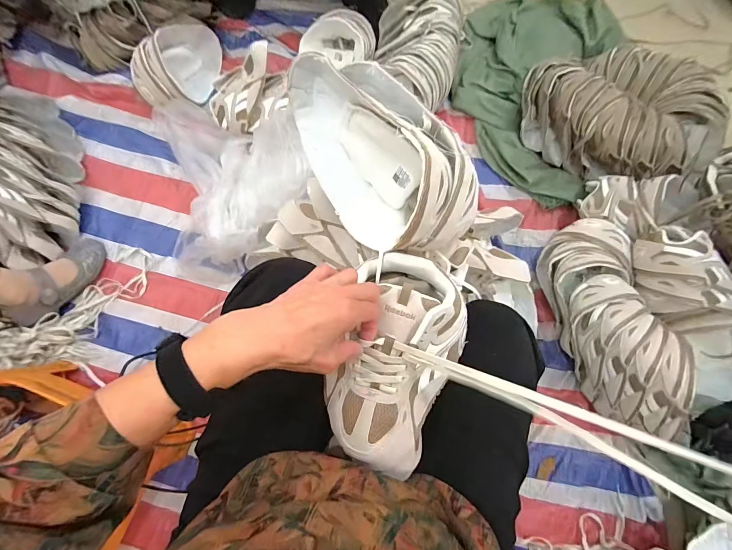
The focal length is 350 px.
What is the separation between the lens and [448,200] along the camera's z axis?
35.7 centimetres

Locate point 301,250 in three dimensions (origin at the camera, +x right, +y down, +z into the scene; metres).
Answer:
(-0.098, -0.038, 0.530)

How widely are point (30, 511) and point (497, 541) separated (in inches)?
15.92

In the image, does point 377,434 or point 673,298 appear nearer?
point 377,434

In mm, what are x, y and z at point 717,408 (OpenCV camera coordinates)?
(748, 283, 734)

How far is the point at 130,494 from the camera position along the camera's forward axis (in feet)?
0.915

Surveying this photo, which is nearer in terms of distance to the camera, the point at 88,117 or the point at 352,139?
the point at 352,139

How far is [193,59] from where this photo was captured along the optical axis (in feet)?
3.162

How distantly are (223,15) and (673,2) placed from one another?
1.504 m

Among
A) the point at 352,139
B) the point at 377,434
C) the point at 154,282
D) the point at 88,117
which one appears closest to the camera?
the point at 377,434

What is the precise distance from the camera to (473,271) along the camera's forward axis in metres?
0.631

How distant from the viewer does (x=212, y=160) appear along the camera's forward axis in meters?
0.845

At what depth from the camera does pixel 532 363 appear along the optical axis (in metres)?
0.444

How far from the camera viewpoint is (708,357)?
0.782 m

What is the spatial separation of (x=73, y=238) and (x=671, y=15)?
6.420 feet

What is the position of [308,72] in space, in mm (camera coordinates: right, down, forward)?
(-68, -240, 410)

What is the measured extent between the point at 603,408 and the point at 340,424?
2.121 ft

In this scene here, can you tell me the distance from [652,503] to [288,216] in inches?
36.98

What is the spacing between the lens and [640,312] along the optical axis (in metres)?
0.673

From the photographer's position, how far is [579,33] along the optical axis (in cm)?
98.6

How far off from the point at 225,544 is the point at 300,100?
0.442 meters

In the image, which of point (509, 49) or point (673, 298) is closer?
point (673, 298)

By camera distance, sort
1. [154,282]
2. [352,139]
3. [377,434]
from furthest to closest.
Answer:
[154,282] → [352,139] → [377,434]
